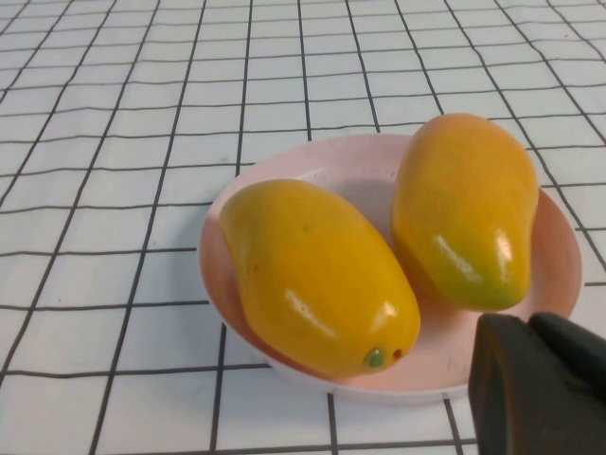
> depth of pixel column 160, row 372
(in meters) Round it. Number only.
0.26
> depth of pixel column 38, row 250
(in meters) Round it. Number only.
0.32
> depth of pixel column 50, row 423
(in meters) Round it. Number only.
0.24
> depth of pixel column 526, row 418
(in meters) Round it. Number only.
0.07
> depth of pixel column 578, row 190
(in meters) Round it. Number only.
0.34
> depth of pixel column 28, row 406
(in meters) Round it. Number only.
0.25
